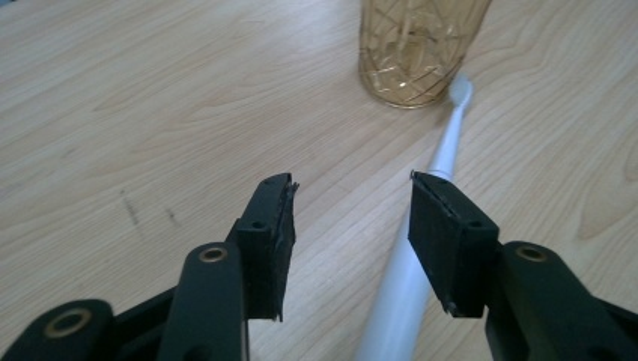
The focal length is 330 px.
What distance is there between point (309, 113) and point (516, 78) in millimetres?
159

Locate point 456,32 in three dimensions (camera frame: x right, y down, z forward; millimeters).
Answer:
(83, -89, 195)

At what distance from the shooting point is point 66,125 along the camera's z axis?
0.801 feet

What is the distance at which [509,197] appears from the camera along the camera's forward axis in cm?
20.4

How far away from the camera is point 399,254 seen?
0.19m

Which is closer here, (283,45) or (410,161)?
(410,161)

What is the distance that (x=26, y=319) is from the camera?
0.18 m

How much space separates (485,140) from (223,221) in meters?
0.18

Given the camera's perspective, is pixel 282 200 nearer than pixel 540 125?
Yes

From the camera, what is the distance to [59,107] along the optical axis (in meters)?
0.25

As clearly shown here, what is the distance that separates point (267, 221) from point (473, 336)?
15.2 cm

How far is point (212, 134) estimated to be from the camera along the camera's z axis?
9.25 inches

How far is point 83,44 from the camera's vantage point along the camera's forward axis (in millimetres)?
283

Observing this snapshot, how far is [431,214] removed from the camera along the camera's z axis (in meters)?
0.09

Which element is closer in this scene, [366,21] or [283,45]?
[366,21]

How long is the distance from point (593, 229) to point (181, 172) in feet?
0.86

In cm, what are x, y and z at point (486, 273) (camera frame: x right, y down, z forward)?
(3.8, 2.1, 7.4)
